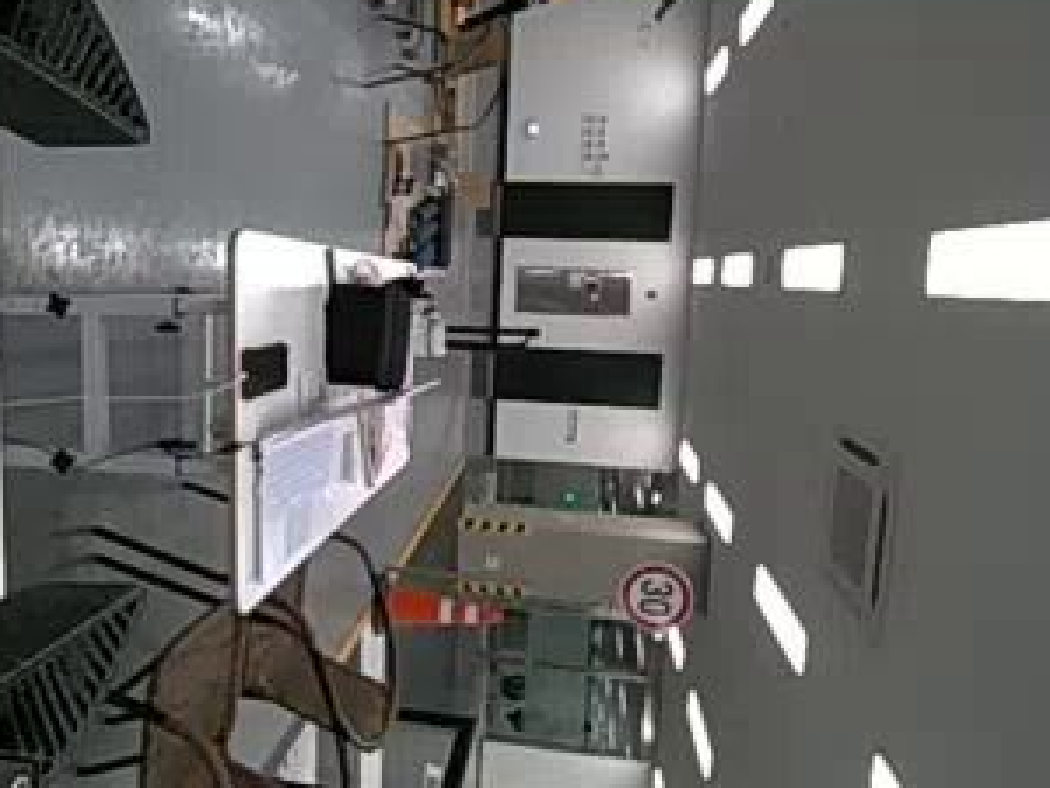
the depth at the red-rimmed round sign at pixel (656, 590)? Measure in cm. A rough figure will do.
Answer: About 480 cm
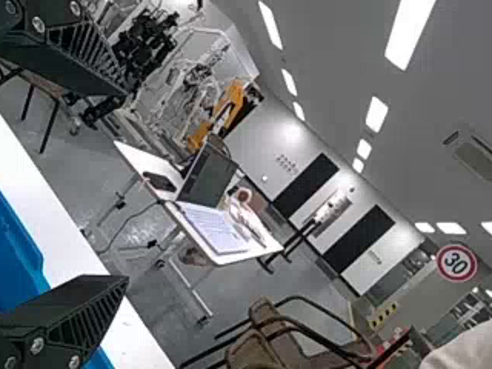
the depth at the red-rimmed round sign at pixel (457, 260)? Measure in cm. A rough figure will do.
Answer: About 414 cm
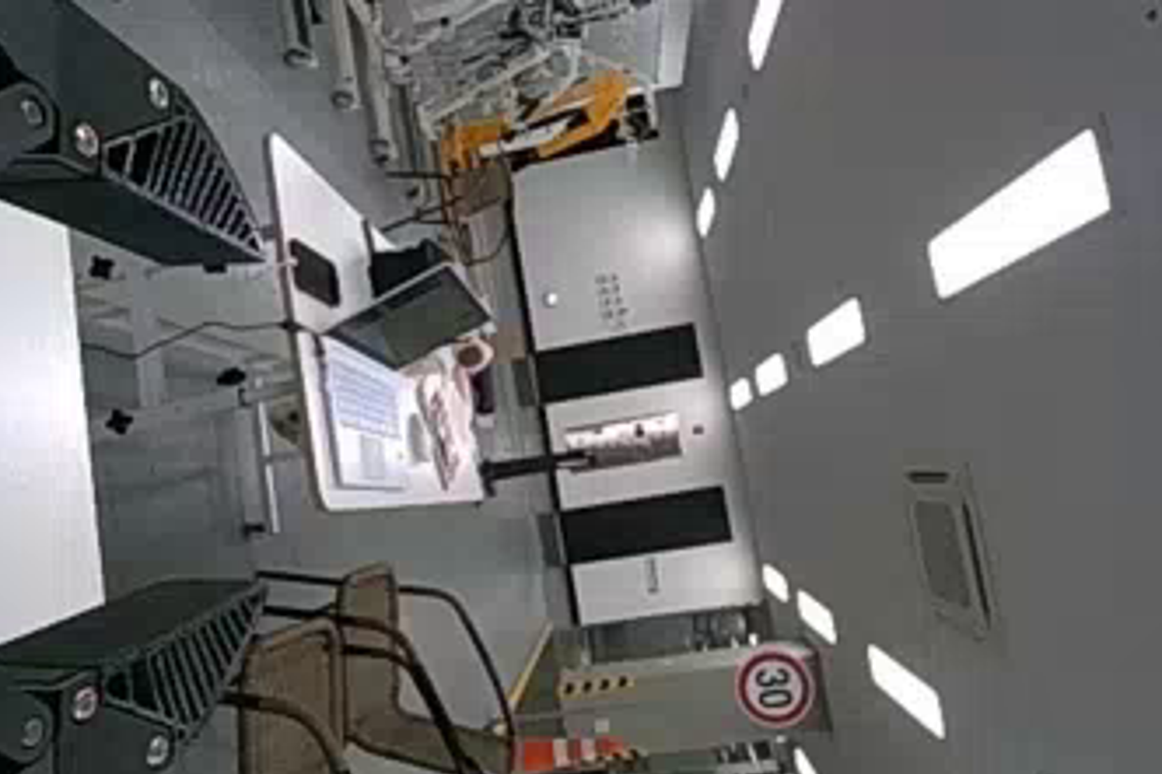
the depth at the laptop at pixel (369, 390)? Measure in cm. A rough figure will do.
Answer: About 137 cm
